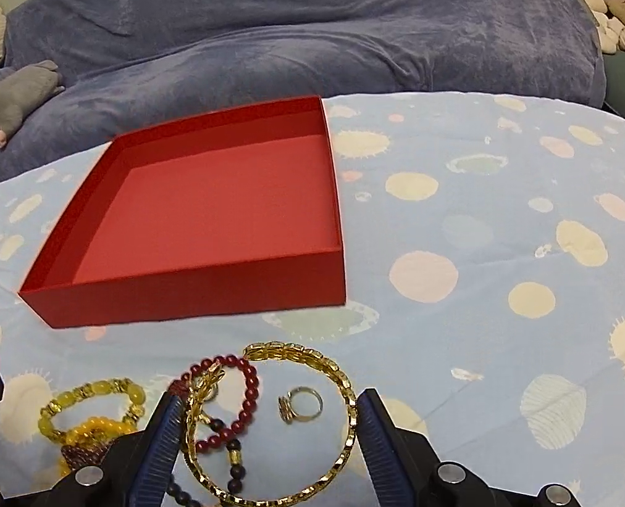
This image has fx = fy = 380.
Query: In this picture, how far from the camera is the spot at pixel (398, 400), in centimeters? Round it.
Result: 19 centimeters
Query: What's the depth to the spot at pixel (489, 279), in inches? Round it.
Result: 10 inches
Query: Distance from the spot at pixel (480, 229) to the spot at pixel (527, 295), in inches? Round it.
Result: 3 inches
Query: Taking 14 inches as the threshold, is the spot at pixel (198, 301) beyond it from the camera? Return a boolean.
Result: false
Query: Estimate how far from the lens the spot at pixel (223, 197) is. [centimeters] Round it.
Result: 35 centimeters
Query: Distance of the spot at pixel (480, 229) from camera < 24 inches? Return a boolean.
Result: true
